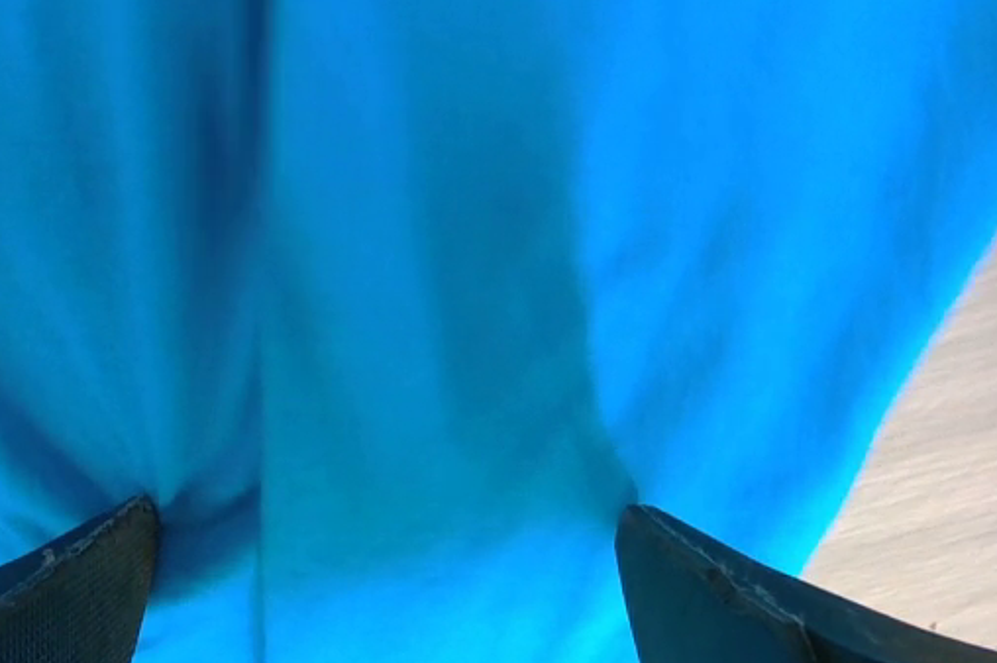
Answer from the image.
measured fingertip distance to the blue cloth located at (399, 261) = 5 centimetres
